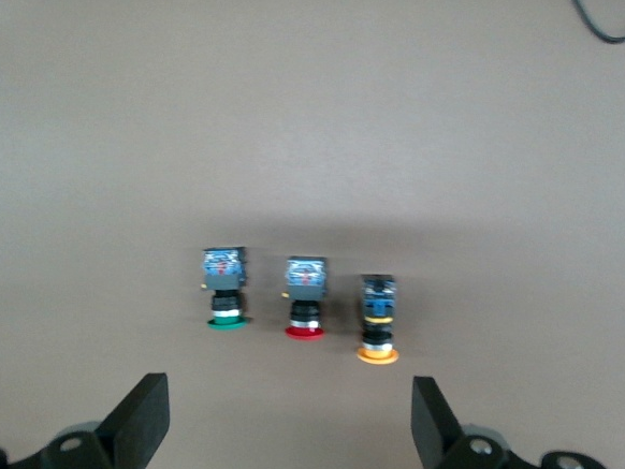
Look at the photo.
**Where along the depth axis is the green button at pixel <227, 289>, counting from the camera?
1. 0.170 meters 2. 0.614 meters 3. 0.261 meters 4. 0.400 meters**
4

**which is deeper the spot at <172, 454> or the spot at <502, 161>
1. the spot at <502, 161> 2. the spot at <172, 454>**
2

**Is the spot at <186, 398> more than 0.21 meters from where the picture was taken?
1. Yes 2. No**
1

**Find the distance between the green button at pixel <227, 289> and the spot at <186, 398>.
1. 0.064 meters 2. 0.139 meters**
2

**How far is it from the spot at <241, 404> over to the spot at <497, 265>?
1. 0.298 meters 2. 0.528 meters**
1

